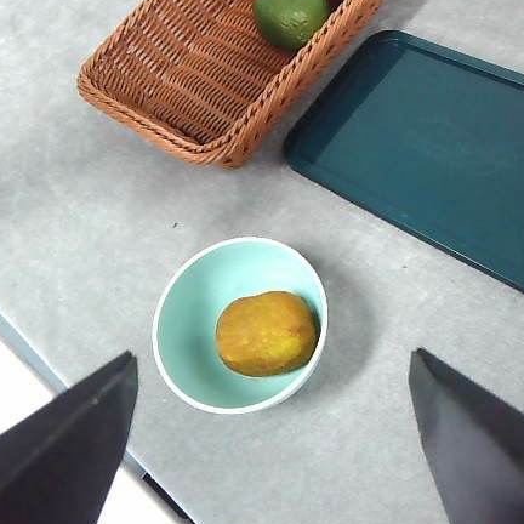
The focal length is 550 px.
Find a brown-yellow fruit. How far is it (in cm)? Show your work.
Position in the image: (267, 334)
Endpoints: (260, 293), (272, 375)
Size in pixels = √((272 − 260)² + (375 − 293)²) = 83 px
True size ≈ 5.6 cm
Distance from the camera = focal length × true size / size in pixels = 550 × 5.6 / 83 = 37.1 cm
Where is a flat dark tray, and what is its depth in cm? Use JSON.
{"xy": [480, 165], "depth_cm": 41.8}
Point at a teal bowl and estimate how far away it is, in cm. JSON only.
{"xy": [191, 326], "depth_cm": 39.3}
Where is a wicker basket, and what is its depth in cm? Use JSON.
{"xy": [212, 63], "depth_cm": 53.6}
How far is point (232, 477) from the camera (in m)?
0.369
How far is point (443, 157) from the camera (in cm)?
43.0
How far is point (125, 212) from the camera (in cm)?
49.5
